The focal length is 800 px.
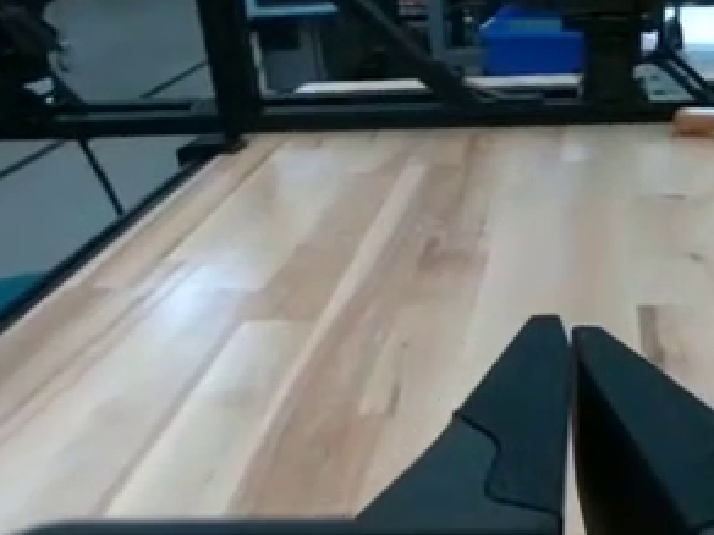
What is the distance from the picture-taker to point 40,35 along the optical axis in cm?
82.9

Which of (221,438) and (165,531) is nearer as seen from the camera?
(165,531)

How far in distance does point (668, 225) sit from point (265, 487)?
1.026ft

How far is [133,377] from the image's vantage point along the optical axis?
436 mm

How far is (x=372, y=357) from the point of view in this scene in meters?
0.420

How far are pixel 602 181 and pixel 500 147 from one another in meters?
0.121

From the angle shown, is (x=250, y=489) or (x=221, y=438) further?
(x=221, y=438)

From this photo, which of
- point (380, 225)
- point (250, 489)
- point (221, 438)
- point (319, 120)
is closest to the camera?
point (250, 489)

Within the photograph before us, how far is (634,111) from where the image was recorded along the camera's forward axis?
69.3 cm

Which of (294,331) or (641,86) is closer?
(294,331)

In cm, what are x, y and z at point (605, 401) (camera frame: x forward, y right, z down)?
(8.0, 2.6, 1.4)

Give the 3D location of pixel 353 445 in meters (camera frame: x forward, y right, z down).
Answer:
(0.359, 0.000, 0.078)

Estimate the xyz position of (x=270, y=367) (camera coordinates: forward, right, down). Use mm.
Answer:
(426, -42, 51)

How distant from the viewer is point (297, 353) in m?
0.434

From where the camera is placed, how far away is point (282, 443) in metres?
0.370

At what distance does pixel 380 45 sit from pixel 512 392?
2.244ft

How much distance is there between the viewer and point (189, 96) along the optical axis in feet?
2.839

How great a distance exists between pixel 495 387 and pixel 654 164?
571mm

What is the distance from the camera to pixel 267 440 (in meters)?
0.373

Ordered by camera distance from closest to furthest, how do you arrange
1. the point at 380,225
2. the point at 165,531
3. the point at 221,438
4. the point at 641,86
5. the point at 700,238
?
the point at 165,531 → the point at 221,438 → the point at 700,238 → the point at 380,225 → the point at 641,86

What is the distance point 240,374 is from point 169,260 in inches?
6.44

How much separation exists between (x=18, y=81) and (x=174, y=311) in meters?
0.501

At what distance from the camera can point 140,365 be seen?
0.448 metres
